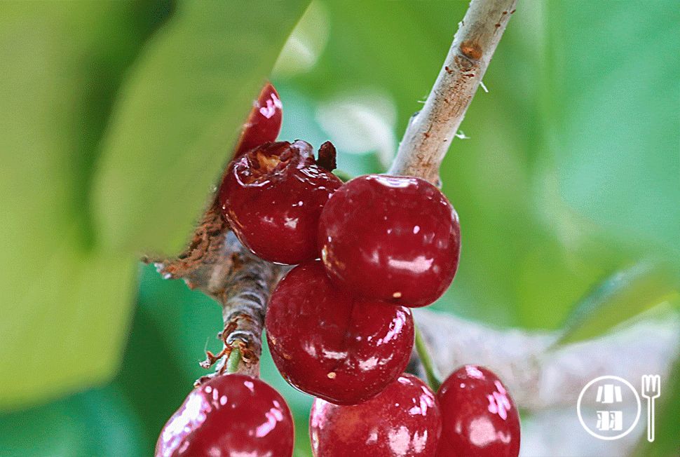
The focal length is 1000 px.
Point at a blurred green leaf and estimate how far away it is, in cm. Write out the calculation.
Location: (620, 300)
Edges: (556, 343), (669, 273)
Size in pixels = sqrt((669 - 556)**2 + (343 - 273)**2) = 133 px
Actual size ~ 3.1 cm
Depth = focal length * actual size / size in pixels = 1000 * 3.1 / 133 = 23.3 cm
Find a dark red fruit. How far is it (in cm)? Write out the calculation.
Location: (335, 338)
Edges: (269, 301), (401, 373)
Size in pixels = sqrt((401 - 269)**2 + (373 - 301)**2) = 150 px
Actual size ~ 2.2 cm
Depth = focal length * actual size / size in pixels = 1000 * 2.2 / 150 = 14.7 cm
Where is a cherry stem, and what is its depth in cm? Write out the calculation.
Location: (427, 362)
Edges: (416, 326), (437, 390)
Size in pixels = sqrt((437 - 416)**2 + (390 - 326)**2) = 67 px
Actual size ~ 1.2 cm
Depth = focal length * actual size / size in pixels = 1000 * 1.2 / 67 = 17.9 cm
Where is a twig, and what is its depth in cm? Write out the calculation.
Location: (227, 288)
Edges: (203, 216), (256, 375)
Size in pixels = sqrt((256 - 203)**2 + (375 - 216)**2) = 168 px
Actual size ~ 2.9 cm
Depth = focal length * actual size / size in pixels = 1000 * 2.9 / 168 = 17.3 cm
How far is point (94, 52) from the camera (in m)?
0.12
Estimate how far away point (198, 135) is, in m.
0.12
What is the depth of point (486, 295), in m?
0.32
